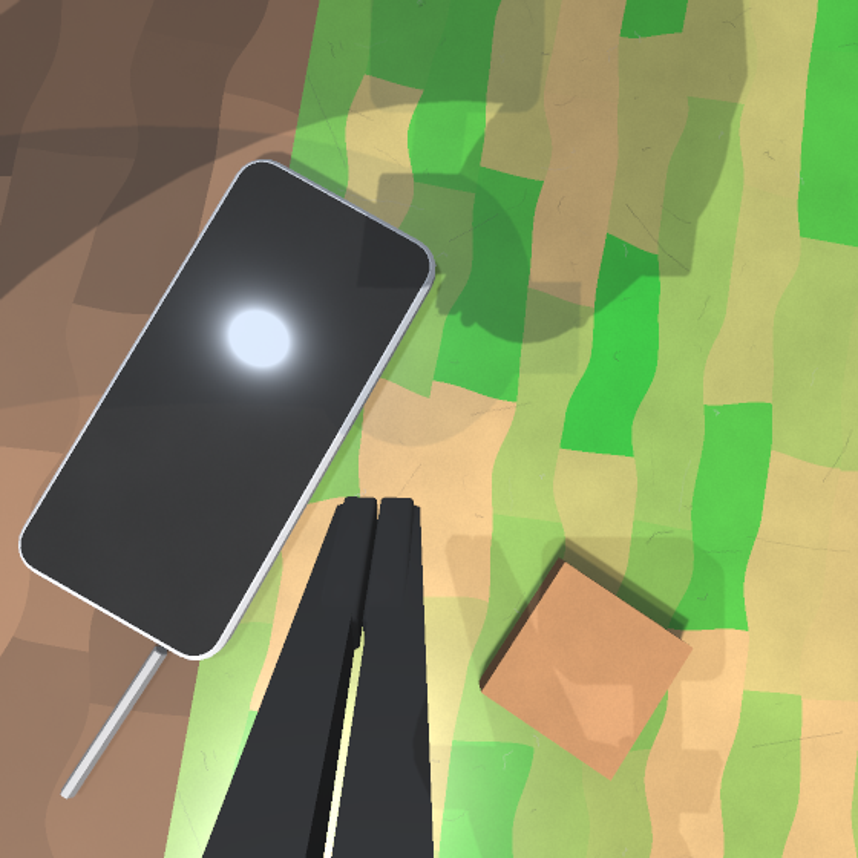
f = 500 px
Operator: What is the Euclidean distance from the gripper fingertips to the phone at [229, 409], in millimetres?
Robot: About 86 mm.
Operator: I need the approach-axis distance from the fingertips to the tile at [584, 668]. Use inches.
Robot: 0.9 in more.
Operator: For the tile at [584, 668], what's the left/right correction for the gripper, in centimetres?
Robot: Maybe 6.0 cm to the right.
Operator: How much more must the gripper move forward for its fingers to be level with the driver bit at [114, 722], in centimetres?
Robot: 1.3 cm along the approach axis.
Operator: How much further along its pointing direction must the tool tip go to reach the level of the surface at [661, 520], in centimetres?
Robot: Approximately 5.5 cm.
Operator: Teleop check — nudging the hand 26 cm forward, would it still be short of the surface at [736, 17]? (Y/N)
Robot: N
